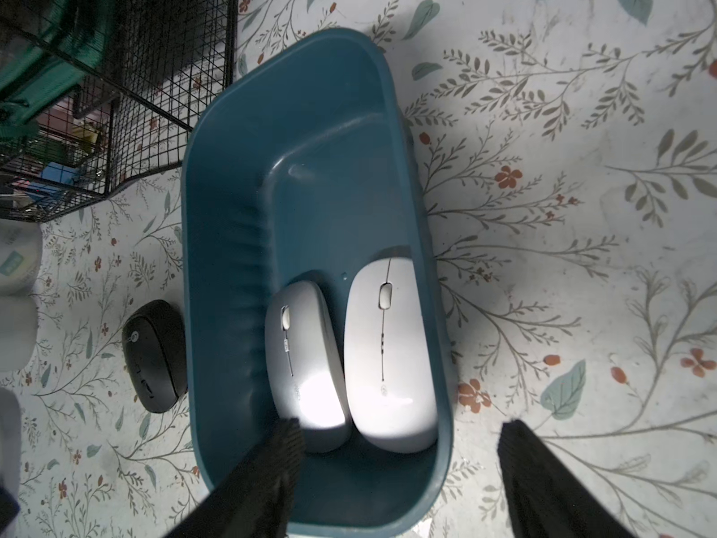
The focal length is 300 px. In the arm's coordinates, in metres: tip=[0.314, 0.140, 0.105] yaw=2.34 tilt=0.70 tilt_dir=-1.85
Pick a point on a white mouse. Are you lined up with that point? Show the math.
White mouse: pixel (387, 365)
Where the gripper would land if lowered vertically: (439, 401)
Offset right in the picture ≈ -0.041 m
Offset up in the picture ≈ 0.006 m
Picture right, in the arm's axes = (cos(yaw), sin(yaw)) = (cos(2.34), sin(2.34)) = (-0.696, 0.718)
Picture up, in the arm's axes = (-sin(yaw), cos(yaw)) = (-0.718, -0.696)
Move = offset right * picture right + offset up * picture up = -0.041 * (-0.696, 0.718) + 0.006 * (-0.718, -0.696) = (0.024, -0.034) m
Goal = tip + move = (0.314, 0.140) + (0.024, -0.034) = (0.338, 0.106) m
Distance to move = sqrt(0.024^2 + (-0.034)^2) = 0.042 m
Lined up (within 0.02 m)? 0.042 >= 0.02, so no
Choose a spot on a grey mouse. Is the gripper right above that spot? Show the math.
Grey mouse: pixel (304, 361)
Where the gripper would land if lowered vertically: (439, 401)
Offset right in the picture ≈ -0.106 m
Offset up in the picture ≈ 0.003 m
Picture right, in the arm's axes = (cos(yaw), sin(yaw)) = (cos(2.34), sin(2.34)) = (-0.696, 0.718)
Picture up, in the arm's axes = (-sin(yaw), cos(yaw)) = (-0.718, -0.696)
Move = offset right * picture right + offset up * picture up = -0.106 * (-0.696, 0.718) + 0.003 * (-0.718, -0.696) = (0.072, -0.078) m
Goal = tip + move = (0.314, 0.140) + (0.072, -0.078) = (0.386, 0.062) m
Distance to move = sqrt(0.072^2 + (-0.078)^2) = 0.106 m
Lined up (within 0.02 m)? 0.106 >= 0.02, so no
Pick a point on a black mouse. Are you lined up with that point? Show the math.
Black mouse: pixel (154, 339)
Where the gripper would land if lowered vertically: (439, 401)
Offset right in the picture ≈ -0.279 m
Offset up in the picture ≈ 0.009 m
Picture right, in the arm's axes = (cos(yaw), sin(yaw)) = (cos(2.34), sin(2.34)) = (-0.696, 0.718)
Picture up, in the arm's axes = (-sin(yaw), cos(yaw)) = (-0.718, -0.696)
Move = offset right * picture right + offset up * picture up = -0.279 * (-0.696, 0.718) + 0.009 * (-0.718, -0.696) = (0.188, -0.207) m
Goal = tip + move = (0.314, 0.140) + (0.188, -0.207) = (0.502, -0.067) m
Distance to move = sqrt(0.188^2 + (-0.207)^2) = 0.280 m
Lined up (within 0.02 m)? 0.280 >= 0.02, so no
